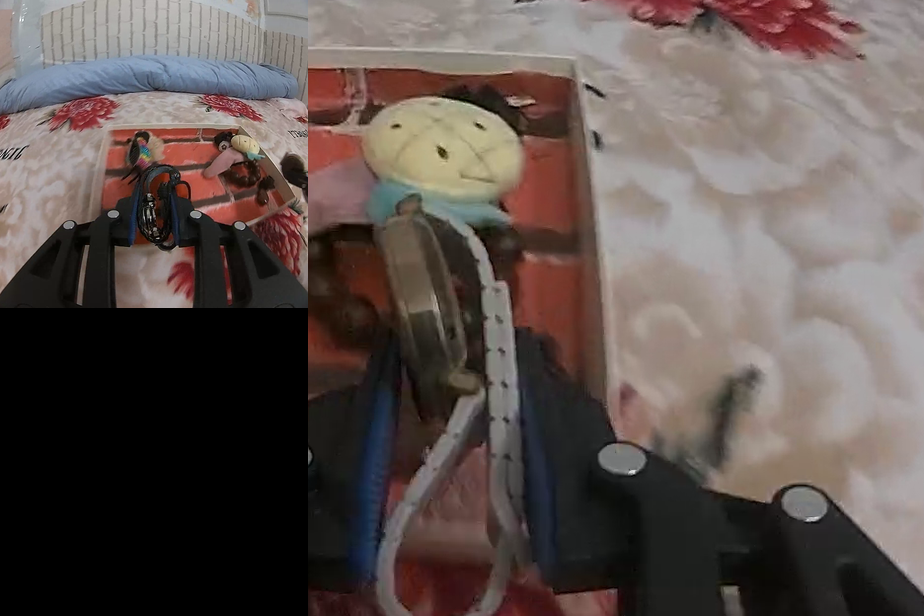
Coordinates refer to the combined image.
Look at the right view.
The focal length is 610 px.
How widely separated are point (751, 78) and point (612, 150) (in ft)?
0.365

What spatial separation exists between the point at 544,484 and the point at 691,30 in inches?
14.74

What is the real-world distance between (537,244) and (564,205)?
2.7 centimetres

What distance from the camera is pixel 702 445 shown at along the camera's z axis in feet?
0.696

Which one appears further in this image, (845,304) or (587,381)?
(845,304)

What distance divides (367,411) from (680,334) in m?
0.163

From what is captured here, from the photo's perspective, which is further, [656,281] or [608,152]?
[608,152]

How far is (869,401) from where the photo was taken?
0.226 meters

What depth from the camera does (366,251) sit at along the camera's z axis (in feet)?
0.720

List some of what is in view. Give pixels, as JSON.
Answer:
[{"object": "white patterned cord", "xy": [500, 357]}, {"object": "tray", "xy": [584, 220]}]

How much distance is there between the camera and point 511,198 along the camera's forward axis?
10.47 inches

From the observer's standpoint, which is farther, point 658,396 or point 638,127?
point 638,127

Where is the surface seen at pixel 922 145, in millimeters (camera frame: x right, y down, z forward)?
(201, -89, 344)

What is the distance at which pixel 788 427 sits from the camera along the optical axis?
218 mm

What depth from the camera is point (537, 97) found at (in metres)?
0.304

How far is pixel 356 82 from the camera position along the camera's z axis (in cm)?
28.6

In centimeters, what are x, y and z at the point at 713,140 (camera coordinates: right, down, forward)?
(5.5, -8.6, 31.4)

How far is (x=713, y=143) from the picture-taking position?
313mm
